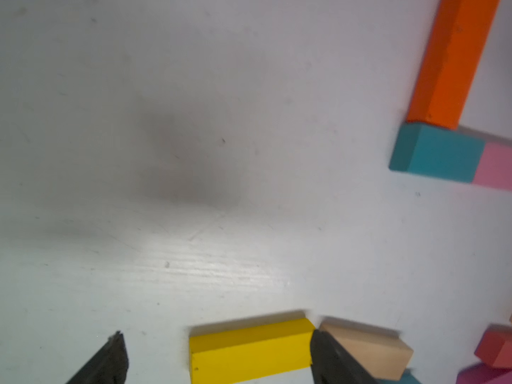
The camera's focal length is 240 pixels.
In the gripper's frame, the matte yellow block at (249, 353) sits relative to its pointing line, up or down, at 6.6 cm down.
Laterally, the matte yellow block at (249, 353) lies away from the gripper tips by 1.7 cm to the right.
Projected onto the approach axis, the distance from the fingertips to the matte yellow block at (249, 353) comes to 4.1 cm.
